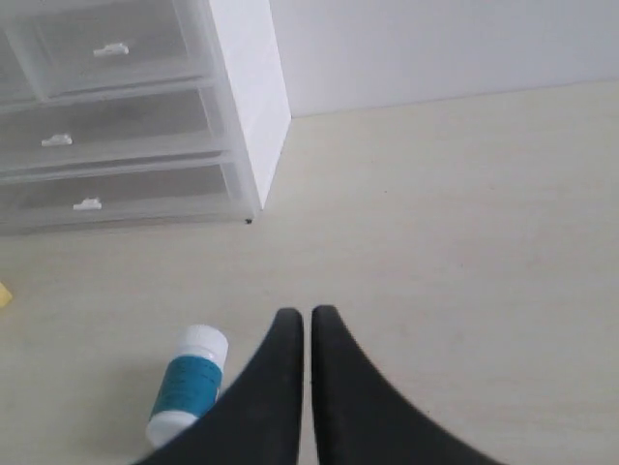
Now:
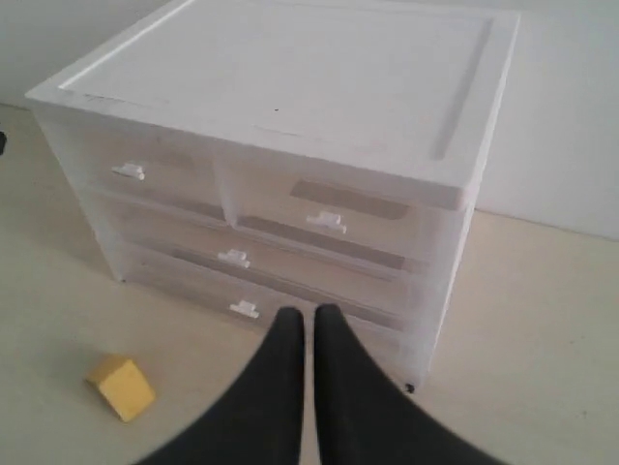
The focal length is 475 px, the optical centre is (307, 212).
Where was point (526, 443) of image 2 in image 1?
[344, 221]
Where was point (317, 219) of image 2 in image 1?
[103, 50]
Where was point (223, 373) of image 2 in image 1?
[77, 263]
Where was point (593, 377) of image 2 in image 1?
[391, 174]
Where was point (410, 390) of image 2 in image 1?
[249, 222]
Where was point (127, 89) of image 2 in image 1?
out of view
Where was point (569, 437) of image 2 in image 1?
[376, 209]
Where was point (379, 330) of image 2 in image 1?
[201, 164]
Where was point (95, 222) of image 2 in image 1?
out of view
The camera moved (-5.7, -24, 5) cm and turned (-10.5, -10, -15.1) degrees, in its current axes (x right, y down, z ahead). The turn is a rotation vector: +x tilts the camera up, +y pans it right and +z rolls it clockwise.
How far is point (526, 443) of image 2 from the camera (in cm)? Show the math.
Same point in image 1: (344, 221)
Lens distortion: small
Corrected for the turn = (344, 221) rotated by (10.5, 10, 15.1) degrees = (438, 154)
Disparity in y = 154 - 443 = -289 px
Pixels from centre = 154 - 212 = -58 px
Depth = (focal length * move down - pixels from centre * move ahead) / disparity = (475 * (-24) - (-58) * 5) / (-289) = (-11400 - (-290)) / (-289) = -11110 / (-289) = 38.4 cm
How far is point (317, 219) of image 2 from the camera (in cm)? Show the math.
Same point in image 1: (103, 50)
Lens distortion: small
Corrected for the turn = (103, 50) rotated by (10.5, 10, 15.1) degrees = (242, -83)
Disparity in y = -83 - 219 = -302 px
Pixels from centre = -83 - 212 = -295 px
Depth = (focal length * move down - pixels from centre * move ahead) / disparity = (475 * (-24) - (-295) * 5) / (-302) = (-11400 - (-1475)) / (-302) = -9925 / (-302) = 32.9 cm
